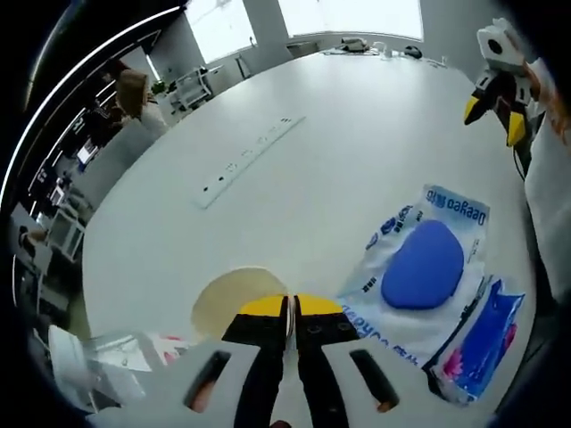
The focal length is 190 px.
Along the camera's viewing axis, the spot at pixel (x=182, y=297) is 198 mm out.
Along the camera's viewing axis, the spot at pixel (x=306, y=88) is 502 mm out.
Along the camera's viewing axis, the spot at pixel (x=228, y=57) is 2383 mm out.
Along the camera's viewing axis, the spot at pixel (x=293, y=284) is 185 mm out.
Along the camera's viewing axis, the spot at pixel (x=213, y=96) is 2438 mm out.
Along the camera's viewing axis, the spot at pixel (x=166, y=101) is 2038 mm out.
